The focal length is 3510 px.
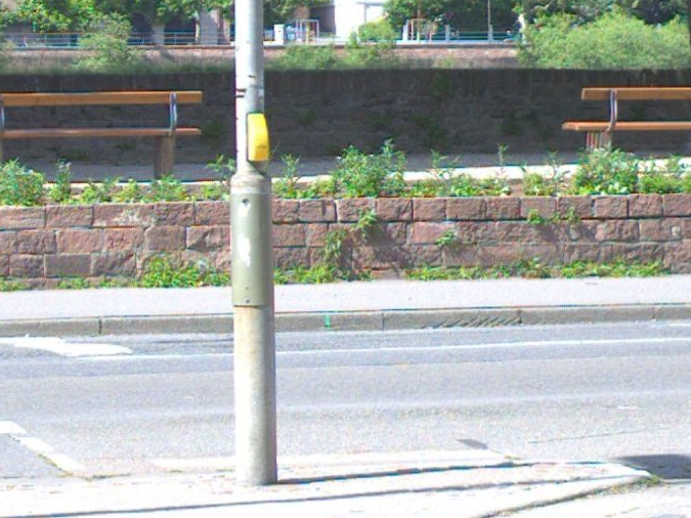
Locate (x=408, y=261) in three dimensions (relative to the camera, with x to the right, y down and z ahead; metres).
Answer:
(0.50, 0.02, 27.54)

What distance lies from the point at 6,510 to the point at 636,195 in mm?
15789

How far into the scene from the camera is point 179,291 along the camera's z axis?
26.7 meters

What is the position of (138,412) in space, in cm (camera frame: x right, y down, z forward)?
(-104, 76, 1763)

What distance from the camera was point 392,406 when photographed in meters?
17.7

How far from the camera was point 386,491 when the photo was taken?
13.7 meters

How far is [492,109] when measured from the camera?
125 ft

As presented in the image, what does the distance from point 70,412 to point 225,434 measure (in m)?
1.59

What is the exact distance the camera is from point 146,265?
1062 inches

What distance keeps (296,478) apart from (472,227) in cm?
1425

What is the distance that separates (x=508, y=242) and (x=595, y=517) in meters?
14.7

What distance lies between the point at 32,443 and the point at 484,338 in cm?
695

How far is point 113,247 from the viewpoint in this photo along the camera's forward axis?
88.3 feet

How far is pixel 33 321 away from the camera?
78.3 ft

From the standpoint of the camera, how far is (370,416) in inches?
664

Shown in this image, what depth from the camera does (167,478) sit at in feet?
48.6

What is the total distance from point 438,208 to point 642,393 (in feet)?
31.3

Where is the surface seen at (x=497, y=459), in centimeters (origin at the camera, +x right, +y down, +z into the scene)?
(67, 88, 1553)
